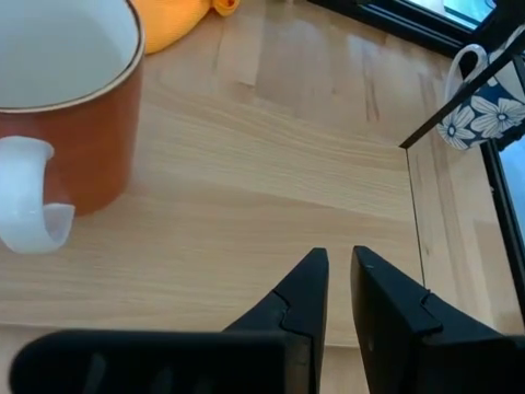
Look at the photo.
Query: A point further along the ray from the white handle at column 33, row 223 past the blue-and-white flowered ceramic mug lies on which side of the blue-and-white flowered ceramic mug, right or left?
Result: right
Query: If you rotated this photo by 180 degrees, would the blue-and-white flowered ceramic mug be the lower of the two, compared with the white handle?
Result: yes
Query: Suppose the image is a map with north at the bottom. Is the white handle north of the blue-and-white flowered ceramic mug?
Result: yes
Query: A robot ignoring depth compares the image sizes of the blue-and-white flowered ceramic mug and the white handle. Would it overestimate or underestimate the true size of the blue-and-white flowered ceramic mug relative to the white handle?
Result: underestimate
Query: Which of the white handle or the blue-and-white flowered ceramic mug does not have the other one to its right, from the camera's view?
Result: the blue-and-white flowered ceramic mug
